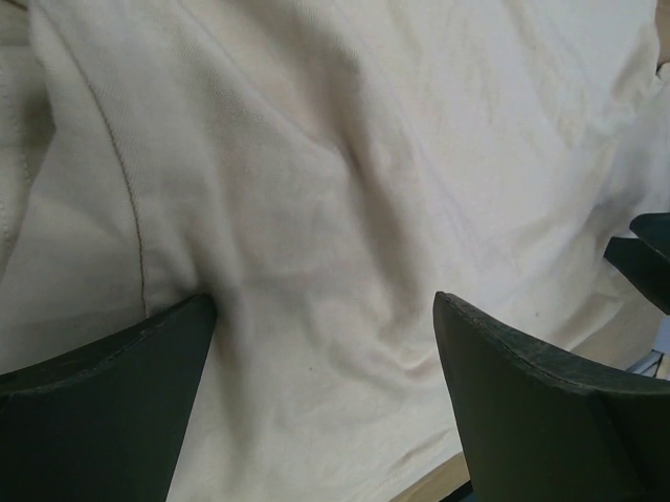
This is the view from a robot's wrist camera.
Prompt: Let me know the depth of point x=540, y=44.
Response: ~22.9 centimeters

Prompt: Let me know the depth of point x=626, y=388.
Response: ~6.2 centimeters

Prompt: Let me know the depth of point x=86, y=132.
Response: ~11.5 centimeters

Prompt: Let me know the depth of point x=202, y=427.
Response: ~16.6 centimeters

